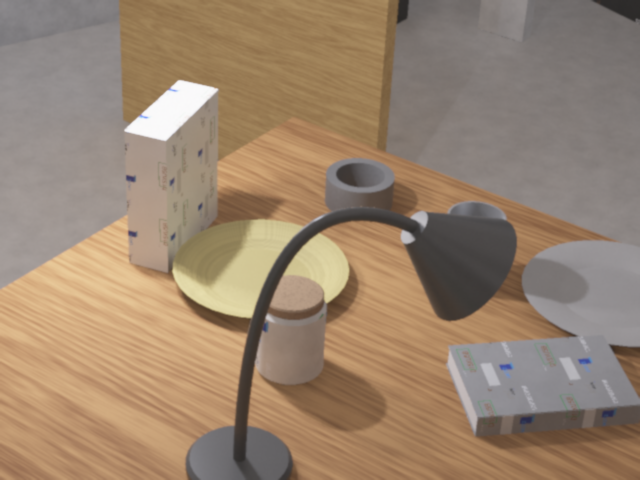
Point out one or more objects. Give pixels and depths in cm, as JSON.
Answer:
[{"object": "plate", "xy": [245, 260], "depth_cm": 199.1}, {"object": "box", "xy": [171, 174], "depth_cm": 189.0}]

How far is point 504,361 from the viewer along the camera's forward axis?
69.92 inches

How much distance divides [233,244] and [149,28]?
1888 mm

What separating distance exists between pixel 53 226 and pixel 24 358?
1769 millimetres

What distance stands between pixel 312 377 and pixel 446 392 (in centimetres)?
17.2

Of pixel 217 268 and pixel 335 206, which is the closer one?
pixel 217 268

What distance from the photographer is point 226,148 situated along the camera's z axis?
3.798 m

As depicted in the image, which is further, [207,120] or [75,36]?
[75,36]

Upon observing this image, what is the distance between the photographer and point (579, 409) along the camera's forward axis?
67.01 inches

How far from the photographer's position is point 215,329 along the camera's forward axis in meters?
1.855

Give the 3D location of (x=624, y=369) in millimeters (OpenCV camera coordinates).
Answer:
(401, 171, 1823)

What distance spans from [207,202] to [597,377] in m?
0.635

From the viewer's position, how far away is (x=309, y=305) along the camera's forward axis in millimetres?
1709

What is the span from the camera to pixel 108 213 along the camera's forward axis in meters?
3.581

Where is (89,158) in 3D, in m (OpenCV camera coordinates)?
(-0.636, -0.225, 3.816)

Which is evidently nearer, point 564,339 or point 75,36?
point 564,339

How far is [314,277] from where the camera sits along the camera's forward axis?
1.960 metres

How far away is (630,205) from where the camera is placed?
147.20 inches
